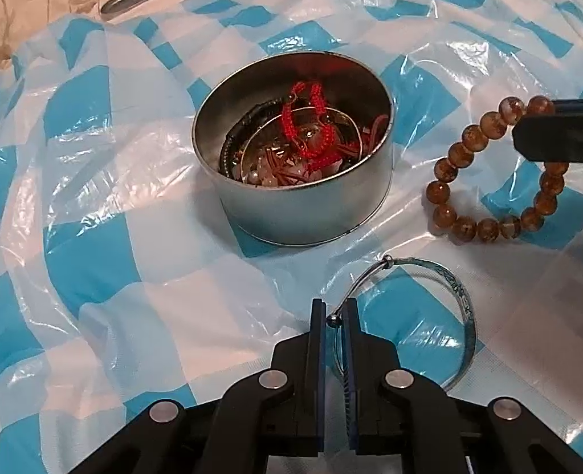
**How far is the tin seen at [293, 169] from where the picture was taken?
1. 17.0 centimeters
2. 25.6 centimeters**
1.

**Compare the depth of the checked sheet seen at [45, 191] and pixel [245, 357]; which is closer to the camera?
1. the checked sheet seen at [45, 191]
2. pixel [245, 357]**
2.

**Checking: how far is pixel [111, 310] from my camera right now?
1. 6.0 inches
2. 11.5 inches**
1.

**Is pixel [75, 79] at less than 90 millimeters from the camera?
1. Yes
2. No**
2.

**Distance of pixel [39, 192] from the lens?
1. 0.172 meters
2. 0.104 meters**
1.

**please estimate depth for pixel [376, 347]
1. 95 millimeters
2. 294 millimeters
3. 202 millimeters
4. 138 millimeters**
1.

